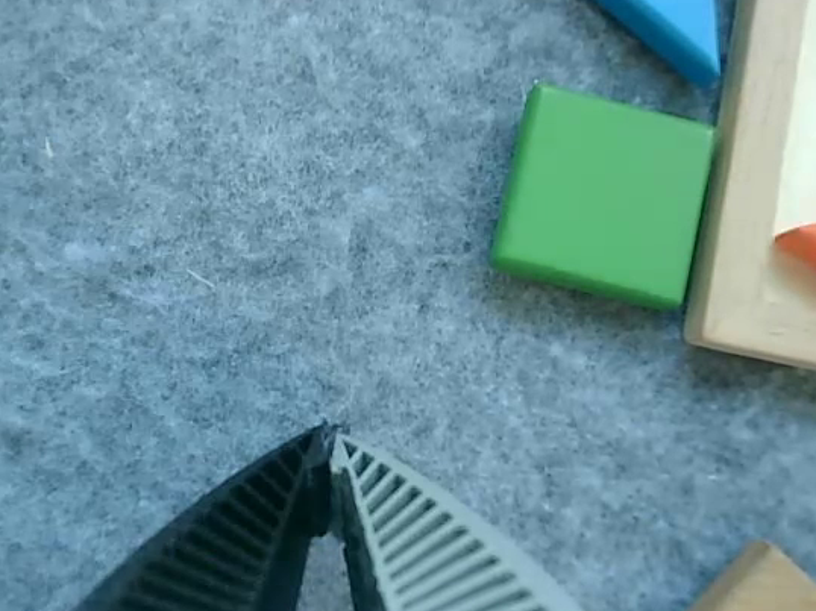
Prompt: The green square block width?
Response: About 0.036 m.

